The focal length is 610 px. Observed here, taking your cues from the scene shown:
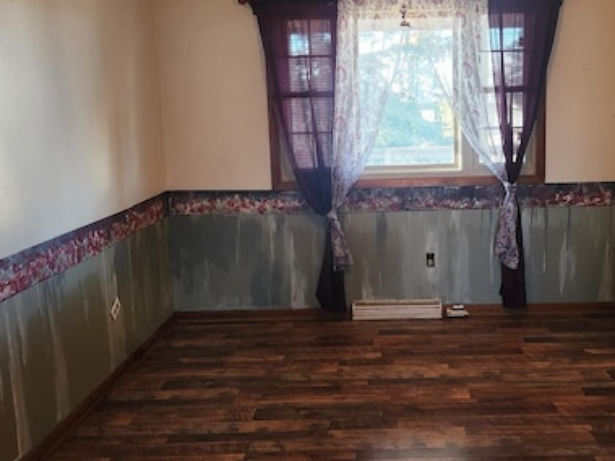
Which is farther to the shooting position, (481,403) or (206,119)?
(206,119)

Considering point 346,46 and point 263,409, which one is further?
point 346,46

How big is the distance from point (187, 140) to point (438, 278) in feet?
6.53

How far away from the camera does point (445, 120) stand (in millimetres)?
4130

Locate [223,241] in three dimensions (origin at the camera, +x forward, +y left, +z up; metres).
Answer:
(4.42, 0.57, -0.07)

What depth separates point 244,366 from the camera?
12.2 ft

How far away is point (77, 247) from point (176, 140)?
1.35m

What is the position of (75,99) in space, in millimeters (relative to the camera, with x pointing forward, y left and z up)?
(3162, 1126, 649)

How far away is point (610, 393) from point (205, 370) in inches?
87.8

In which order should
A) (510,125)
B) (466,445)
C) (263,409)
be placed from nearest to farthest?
1. (466,445)
2. (263,409)
3. (510,125)

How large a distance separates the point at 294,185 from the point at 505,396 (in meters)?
2.01

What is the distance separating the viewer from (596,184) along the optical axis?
13.1ft

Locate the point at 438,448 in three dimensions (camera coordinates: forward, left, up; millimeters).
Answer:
(2662, -576, -944)

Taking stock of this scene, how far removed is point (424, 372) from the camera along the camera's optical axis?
3.42 metres

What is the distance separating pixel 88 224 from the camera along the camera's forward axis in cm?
330

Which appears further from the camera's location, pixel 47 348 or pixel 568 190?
pixel 568 190

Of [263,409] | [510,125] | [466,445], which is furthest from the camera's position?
[510,125]

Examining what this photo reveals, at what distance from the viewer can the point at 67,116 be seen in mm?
3079

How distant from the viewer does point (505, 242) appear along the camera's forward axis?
4.05 m

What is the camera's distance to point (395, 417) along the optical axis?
2.96 m

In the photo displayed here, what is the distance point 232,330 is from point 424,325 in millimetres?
1301

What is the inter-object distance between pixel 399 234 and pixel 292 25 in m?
1.58

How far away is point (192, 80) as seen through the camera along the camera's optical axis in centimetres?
424
